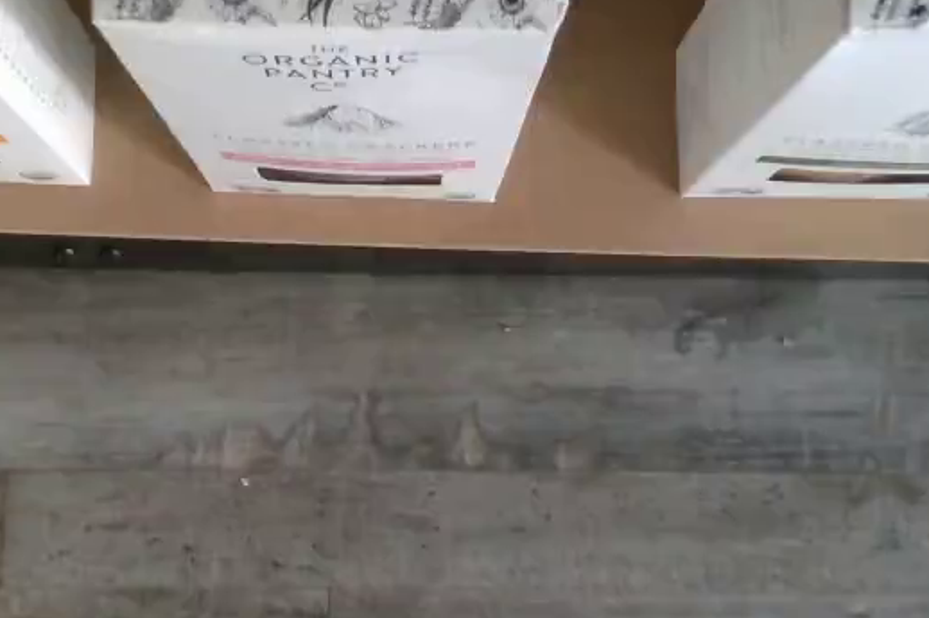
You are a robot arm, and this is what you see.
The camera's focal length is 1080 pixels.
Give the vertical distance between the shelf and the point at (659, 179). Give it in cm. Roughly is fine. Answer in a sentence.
Relative to the shelf, the height of the point at (659, 179) is 0 centimeters.
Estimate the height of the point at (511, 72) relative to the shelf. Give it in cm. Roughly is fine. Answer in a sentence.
Measured up from the shelf, the point at (511, 72) is at 15 centimeters.
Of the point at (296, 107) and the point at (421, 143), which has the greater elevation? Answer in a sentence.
The one that's higher is the point at (296, 107).
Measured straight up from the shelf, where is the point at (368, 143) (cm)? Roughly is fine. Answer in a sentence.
Measured up from the shelf, the point at (368, 143) is at 9 centimeters.
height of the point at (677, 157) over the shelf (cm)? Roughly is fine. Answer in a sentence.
Relative to the shelf, the height of the point at (677, 157) is 0 centimeters.
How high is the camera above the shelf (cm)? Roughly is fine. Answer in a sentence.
The camera is 45 centimeters above the shelf.
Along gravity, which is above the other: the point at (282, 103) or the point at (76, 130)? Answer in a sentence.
Of the point at (282, 103) and the point at (76, 130), the point at (282, 103) is higher.
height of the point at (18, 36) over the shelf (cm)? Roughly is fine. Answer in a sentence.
Relative to the shelf, the height of the point at (18, 36) is 10 centimeters.
